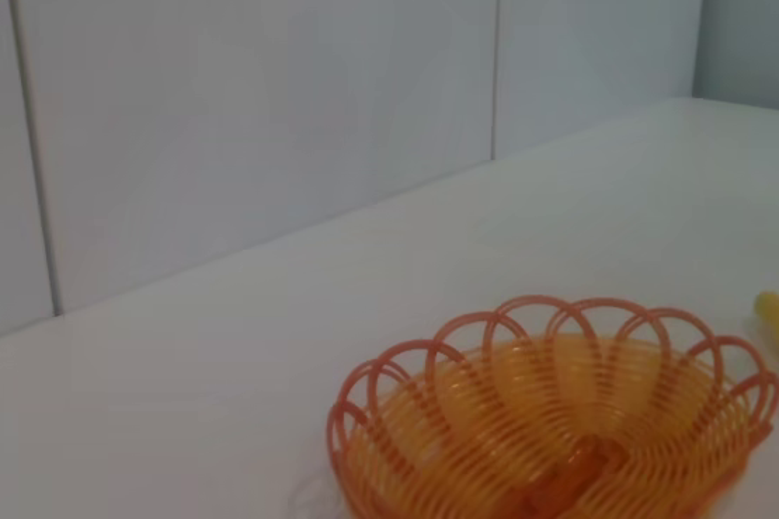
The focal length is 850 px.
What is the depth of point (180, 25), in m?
0.47
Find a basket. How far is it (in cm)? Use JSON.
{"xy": [553, 421], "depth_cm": 34.6}
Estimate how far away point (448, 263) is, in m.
0.53
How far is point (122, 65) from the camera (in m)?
0.45
